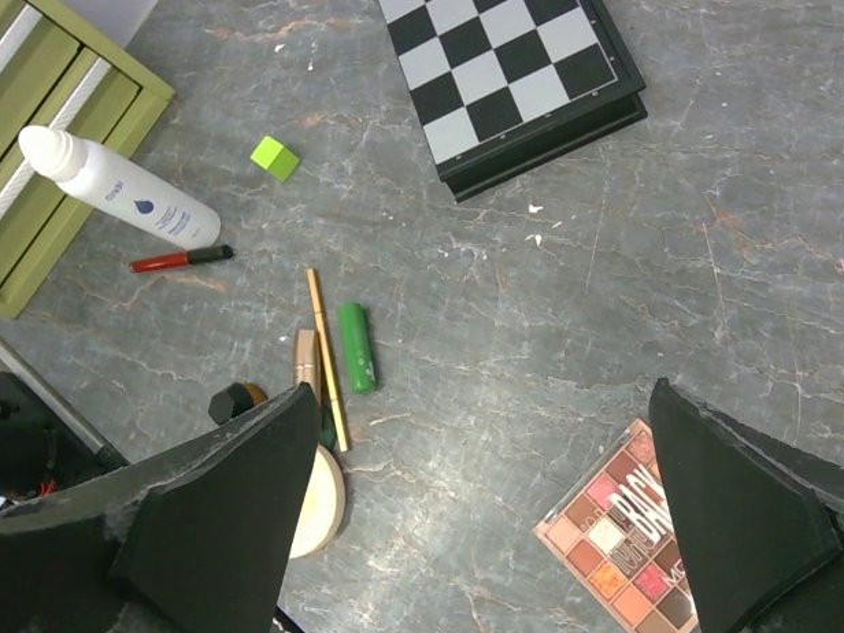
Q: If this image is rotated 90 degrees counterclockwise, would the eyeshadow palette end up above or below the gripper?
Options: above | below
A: above
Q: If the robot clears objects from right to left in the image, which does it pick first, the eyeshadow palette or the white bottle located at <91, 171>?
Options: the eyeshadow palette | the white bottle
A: the eyeshadow palette
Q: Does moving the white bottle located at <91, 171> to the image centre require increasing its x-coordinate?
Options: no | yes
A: yes
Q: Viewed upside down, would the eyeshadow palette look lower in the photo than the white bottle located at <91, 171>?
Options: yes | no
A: no
